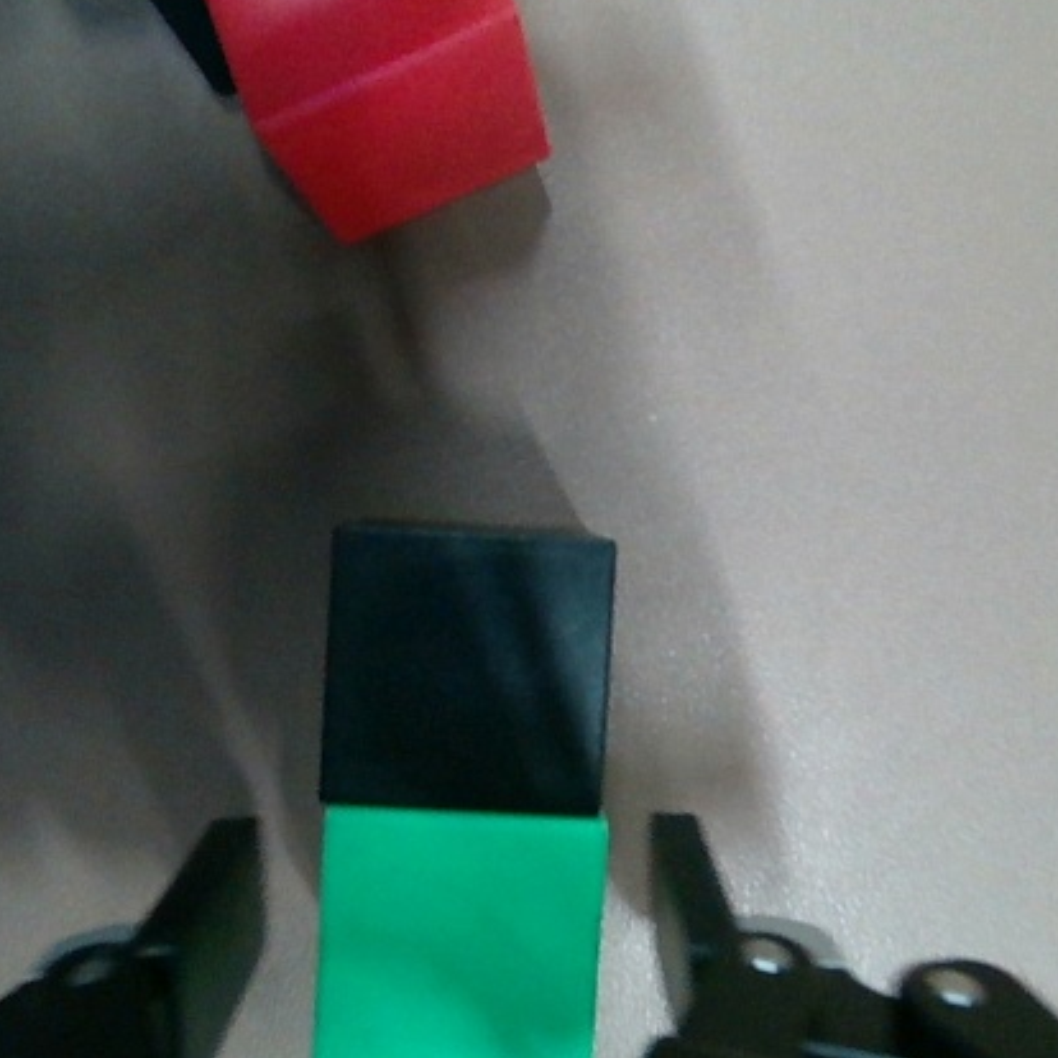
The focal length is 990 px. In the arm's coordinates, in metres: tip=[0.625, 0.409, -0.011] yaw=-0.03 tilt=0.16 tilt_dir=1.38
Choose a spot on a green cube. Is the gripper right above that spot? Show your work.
Green cube: at (461, 957)
Going straight down, the gripper lands at: (454, 857)
Gap right in the image ~ 0.002 m
Gap up in the image ~ 0.005 m (measured in the arm's xy plane; from this camera angle, the point appears below the landing spot)
Image right, in the arm's axes = (cos(yaw), sin(yaw)) = (cos(-0.03), sin(-0.03)) = (1.000, -0.030)
Image up, in the arm's axes = (-sin(yaw), cos(yaw)) = (0.030, 1.000)
Move = gap right * image right + gap up * image up = 0.002 * (1.000, -0.030) + 0.005 * (0.030, 1.000) = (0.002, 0.005) m
New position = tip + move = (0.625, 0.409) + (0.002, 0.005) = (0.627, 0.414) m
Length of the move = sqrt(0.002**2 + 0.005**2) = 0.005 m
Lined up (within 0.02 m)? 0.005 < 0.02, so yes
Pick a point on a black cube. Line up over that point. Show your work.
Black cube: at (466, 663)
Going straight down, the gripper lands at: (454, 857)
Gap right in the image ~ 0.004 m
Gap up in the image ~ 0.038 m
Image right, in the arm's axes = (cos(yaw), sin(yaw)) = (cos(-0.03), sin(-0.03)) = (1.000, -0.030)
Image up, in the arm's axes = (-sin(yaw), cos(yaw)) = (0.030, 1.000)
Move = gap right * image right + gap up * image up = 0.004 * (1.000, -0.030) + 0.038 * (0.030, 1.000) = (0.005, 0.038) m
New position = tip + move = (0.625, 0.409) + (0.005, 0.038) = (0.630, 0.447) m
Length of the move = sqrt(0.005**2 + 0.038**2) = 0.038 m
Already lined up (within 0.02 m)? 0.038 >= 0.02, so no
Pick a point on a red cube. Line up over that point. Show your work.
Red cube: at (369, 39)
Going straight down, the gripper lands at: (454, 857)
Gap right in the image ~ -0.007 m
Gap up in the image ~ 0.112 m
Image right, in the arm's axes = (cos(yaw), sin(yaw)) = (cos(-0.03), sin(-0.03)) = (1.000, -0.030)
Image up, in the arm's axes = (-sin(yaw), cos(yaw)) = (0.030, 1.000)
Move = gap right * image right + gap up * image up = -0.007 * (1.000, -0.030) + 0.112 * (0.030, 1.000) = (-0.004, 0.112) m
New position = tip + move = (0.625, 0.409) + (-0.004, 0.112) = (0.621, 0.521) m
Length of the move = sqrt((-0.004)**2 + 0.112**2) = 0.112 m
Already lined up (within 0.02 m)? 0.112 >= 0.02, so no
